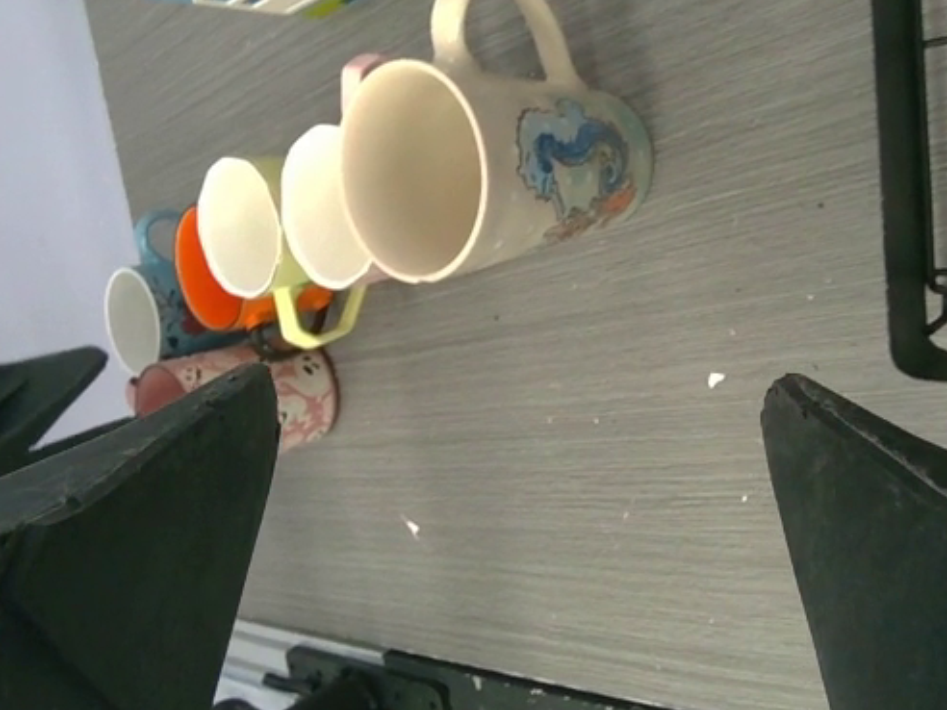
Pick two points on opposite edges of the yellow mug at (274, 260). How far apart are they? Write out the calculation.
True size ≈ 12.6 cm
Edges: (215, 164), (325, 343)
Size in pixels = sqrt((325 - 215)^2 + (343 - 164)^2) = 210 px
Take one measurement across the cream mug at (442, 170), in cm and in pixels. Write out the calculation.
True size ≈ 13.0 cm
Edges: (358, 236), (574, 68)
Size in pixels = sqrt((574 - 358)^2 + (236 - 68)^2) = 274 px
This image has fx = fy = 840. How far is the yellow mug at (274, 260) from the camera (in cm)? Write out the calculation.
Depth = focal length * true size / size in pixels = 840 * 12.6 / 210 = 50.4 cm
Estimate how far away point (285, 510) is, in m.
0.71
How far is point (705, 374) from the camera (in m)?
0.43
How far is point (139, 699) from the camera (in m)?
0.10
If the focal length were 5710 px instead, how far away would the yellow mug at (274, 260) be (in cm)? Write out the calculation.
Depth = focal length * true size / size in pixels = 5710 * 12.6 / 210 = 342.6 cm
